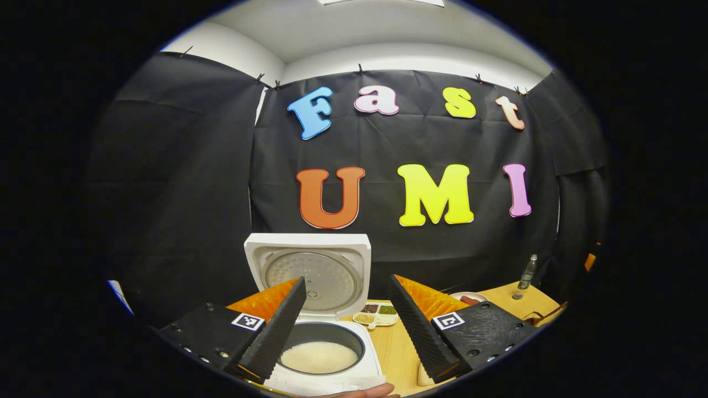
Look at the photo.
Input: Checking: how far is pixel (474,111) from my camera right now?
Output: 664 millimetres
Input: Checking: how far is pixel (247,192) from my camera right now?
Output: 763 millimetres
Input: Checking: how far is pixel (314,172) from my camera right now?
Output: 802 millimetres
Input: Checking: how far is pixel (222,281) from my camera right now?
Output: 566 millimetres
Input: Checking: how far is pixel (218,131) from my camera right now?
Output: 580 millimetres
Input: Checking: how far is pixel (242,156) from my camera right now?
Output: 728 millimetres
